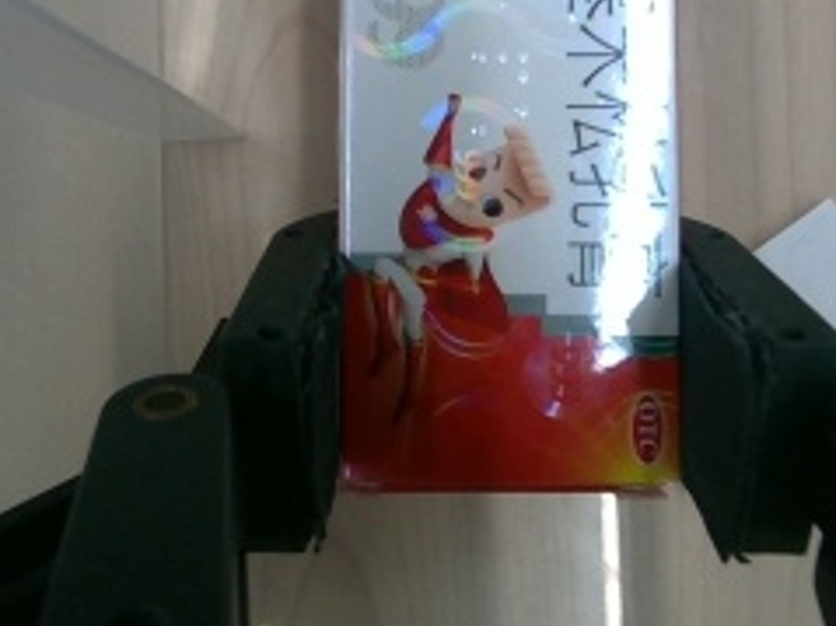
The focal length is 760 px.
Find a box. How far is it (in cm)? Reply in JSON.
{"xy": [508, 36], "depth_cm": 9.3}
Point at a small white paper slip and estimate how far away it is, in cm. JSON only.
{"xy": [813, 253], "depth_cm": 14.1}
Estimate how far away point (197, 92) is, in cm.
14.3
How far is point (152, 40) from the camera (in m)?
0.142
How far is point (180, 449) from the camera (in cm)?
6.5
